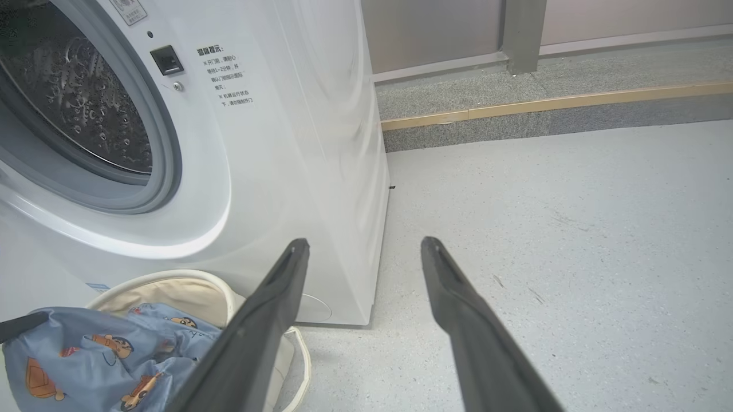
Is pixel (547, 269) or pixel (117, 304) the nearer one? Pixel (117, 304), I think.
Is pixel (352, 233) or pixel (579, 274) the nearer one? Pixel (352, 233), I think.
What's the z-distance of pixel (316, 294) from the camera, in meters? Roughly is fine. About 0.45m from the camera.
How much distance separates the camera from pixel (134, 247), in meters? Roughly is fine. Depth: 0.46m.
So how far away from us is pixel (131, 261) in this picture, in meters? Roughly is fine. 0.47m from the camera.
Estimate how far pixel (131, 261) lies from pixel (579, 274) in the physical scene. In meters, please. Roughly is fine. Roughly 0.82m in a straight line.
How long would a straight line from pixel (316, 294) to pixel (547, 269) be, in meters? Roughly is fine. Estimated: 0.45m.
